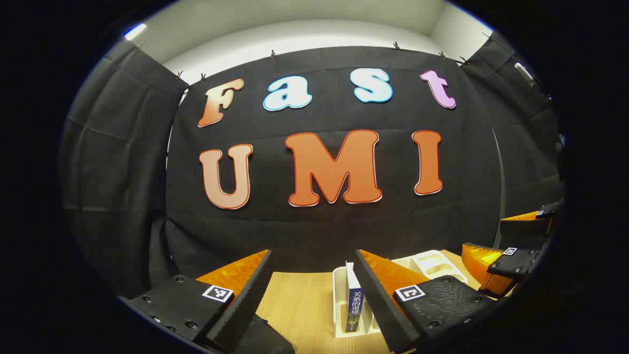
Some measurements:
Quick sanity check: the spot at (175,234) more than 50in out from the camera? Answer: no
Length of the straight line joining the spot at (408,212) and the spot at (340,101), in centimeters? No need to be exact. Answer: 62cm
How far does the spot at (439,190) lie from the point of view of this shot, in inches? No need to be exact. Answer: 25in
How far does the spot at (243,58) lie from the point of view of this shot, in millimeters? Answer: 768mm
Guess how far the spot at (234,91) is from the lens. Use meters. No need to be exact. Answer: 0.75m
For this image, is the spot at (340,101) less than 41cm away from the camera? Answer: no
